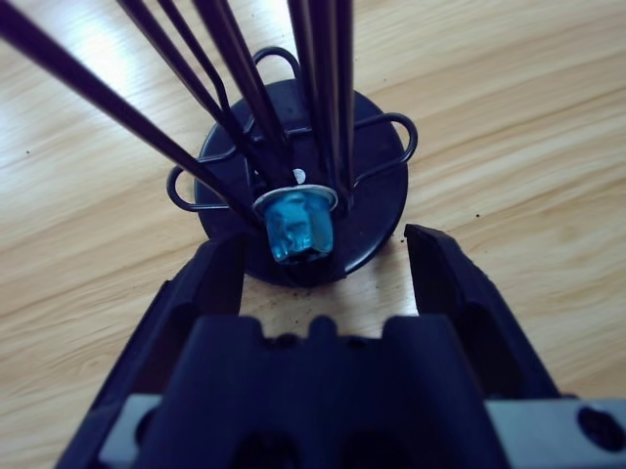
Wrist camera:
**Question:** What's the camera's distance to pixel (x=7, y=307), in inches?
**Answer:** ~6.4 in

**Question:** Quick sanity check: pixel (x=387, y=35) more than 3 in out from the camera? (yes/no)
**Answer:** yes

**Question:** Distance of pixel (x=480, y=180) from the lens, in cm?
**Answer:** ~14.9 cm

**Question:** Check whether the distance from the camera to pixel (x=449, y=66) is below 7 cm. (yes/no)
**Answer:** no

